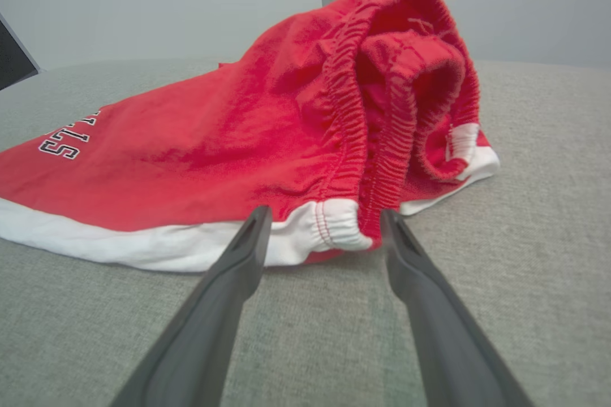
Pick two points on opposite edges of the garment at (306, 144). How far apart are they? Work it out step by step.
Real size ≈ 23.4 cm
Edge pixels: (67, 256), (473, 67)
Size in the image = √((473 − 67)² + (256 − 67)²) = 448 px
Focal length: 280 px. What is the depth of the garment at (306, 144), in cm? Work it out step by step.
Depth = focal length × real size ÷ size in the image = 280 × 23.4 ÷ 448 = 14.6 cm
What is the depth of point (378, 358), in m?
0.106
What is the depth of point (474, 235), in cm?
13.6
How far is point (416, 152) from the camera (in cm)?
12.2
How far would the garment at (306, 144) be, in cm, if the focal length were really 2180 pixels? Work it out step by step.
Depth = focal length × real size ÷ size in the image = 2180 × 23.4 ÷ 448 = 113.9 cm
